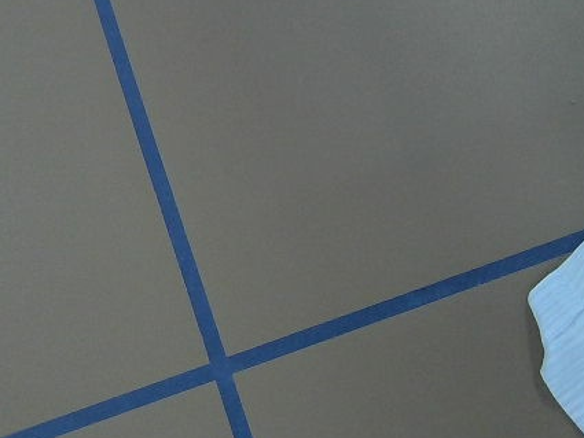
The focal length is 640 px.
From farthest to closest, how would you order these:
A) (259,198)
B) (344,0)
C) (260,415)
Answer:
(344,0) → (259,198) → (260,415)

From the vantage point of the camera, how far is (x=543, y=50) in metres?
0.403

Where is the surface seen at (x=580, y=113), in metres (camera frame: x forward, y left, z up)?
(0.395, -0.176, 0.065)

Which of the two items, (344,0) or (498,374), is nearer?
(498,374)

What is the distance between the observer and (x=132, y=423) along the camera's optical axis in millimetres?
357

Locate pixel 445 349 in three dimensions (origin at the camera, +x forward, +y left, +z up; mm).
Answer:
(367, -88, -74)

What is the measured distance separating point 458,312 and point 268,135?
15.4 centimetres

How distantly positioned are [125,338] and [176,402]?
1.85 inches

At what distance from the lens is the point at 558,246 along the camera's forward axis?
37.9 cm

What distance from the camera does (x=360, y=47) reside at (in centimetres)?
40.3

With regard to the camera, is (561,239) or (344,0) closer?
(561,239)

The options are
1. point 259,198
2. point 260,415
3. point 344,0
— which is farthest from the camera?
point 344,0

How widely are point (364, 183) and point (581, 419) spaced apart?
0.178 meters

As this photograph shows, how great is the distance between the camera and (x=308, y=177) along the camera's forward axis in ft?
1.266

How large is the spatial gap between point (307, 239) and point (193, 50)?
0.460 ft

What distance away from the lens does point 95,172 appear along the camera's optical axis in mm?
385

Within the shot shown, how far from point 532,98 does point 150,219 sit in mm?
244

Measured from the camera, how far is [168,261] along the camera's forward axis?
1.230 feet

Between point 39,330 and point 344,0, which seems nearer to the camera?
point 39,330

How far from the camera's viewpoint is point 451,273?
375mm

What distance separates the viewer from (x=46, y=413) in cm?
35.7

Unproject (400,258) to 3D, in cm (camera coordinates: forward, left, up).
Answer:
(37.7, -6.4, -2.3)

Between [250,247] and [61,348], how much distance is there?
12.3cm
